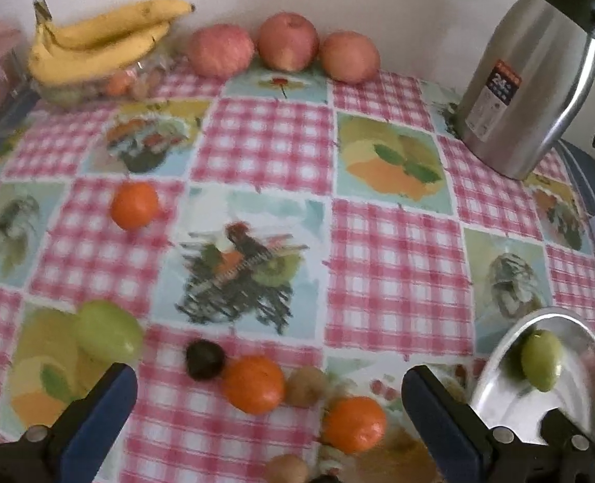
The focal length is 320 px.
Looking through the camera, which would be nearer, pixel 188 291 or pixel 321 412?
pixel 321 412

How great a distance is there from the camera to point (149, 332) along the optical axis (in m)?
0.192

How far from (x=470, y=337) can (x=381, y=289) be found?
0.084 m

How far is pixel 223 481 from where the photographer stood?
15.0 cm

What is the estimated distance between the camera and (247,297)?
0.211 m

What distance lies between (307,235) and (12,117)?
45.3 centimetres

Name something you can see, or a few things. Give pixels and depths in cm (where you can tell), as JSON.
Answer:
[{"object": "steel kettle", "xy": [532, 78]}, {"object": "green mango", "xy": [108, 331], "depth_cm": 15.7}]

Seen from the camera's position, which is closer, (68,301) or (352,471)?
(352,471)

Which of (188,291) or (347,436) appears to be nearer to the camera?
(347,436)

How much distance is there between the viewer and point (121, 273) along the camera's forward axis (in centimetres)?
20.9

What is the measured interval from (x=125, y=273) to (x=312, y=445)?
0.177 meters

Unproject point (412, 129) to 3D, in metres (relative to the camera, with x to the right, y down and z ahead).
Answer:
(0.127, -0.124, 0.319)

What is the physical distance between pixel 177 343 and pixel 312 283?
0.101 meters

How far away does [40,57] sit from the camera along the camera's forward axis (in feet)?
0.768

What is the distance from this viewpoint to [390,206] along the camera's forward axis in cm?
26.1

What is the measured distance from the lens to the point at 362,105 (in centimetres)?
32.7

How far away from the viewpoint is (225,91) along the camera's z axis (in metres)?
0.319

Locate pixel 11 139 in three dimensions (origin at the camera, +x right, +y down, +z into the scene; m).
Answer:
(-0.360, -0.147, 0.273)
